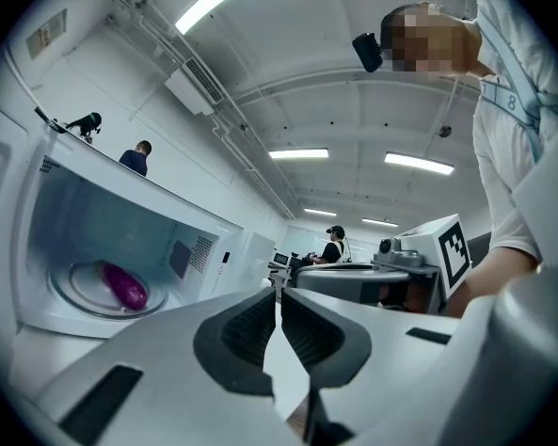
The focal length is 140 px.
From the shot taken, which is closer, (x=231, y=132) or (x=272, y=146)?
(x=231, y=132)

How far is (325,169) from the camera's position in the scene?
12.807 ft

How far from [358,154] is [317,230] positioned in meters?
3.324

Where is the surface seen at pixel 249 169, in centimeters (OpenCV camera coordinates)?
(-72.7, -133.0, 337.0)

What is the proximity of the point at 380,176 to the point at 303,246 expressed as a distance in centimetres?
367.0

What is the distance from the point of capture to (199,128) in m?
2.339

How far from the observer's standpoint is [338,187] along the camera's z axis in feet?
15.076

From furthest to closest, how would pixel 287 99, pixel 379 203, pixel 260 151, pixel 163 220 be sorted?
1. pixel 379 203
2. pixel 260 151
3. pixel 287 99
4. pixel 163 220

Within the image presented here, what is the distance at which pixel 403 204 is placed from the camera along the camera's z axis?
3954 mm

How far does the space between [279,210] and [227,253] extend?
5.734 meters

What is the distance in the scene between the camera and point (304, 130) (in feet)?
9.106

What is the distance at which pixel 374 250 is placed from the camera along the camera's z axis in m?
4.715

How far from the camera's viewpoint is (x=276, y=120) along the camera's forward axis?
8.918 feet

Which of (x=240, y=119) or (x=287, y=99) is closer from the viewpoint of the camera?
(x=287, y=99)

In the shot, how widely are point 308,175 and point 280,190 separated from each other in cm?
118.7

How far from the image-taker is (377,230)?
4.801 meters

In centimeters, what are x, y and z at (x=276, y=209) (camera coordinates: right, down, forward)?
(-11.5, -55.2, 567.5)
